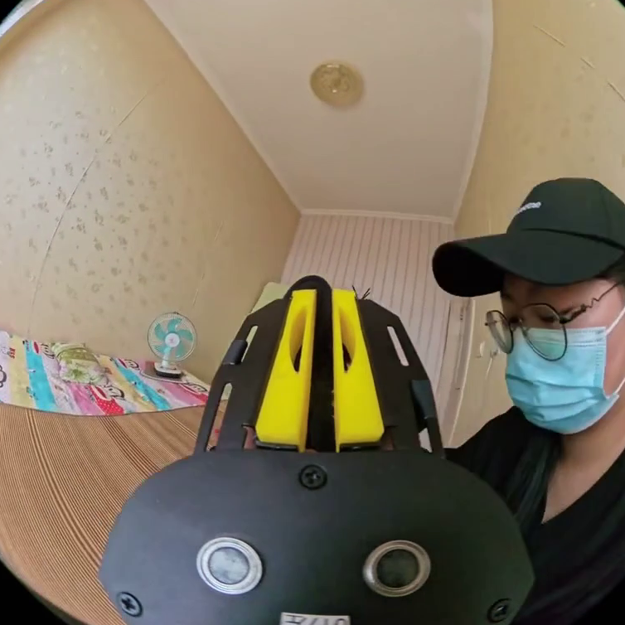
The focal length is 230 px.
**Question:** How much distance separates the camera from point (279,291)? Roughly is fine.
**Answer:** 2.5 metres

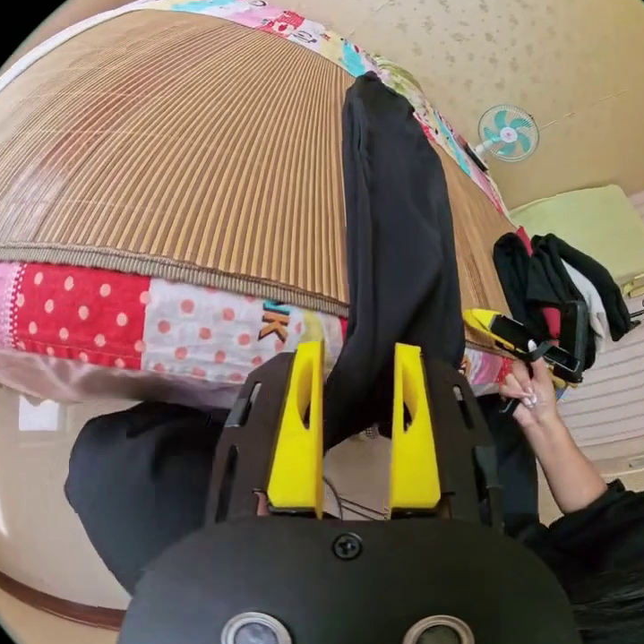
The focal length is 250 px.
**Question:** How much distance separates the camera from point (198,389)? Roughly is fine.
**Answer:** 0.2 metres

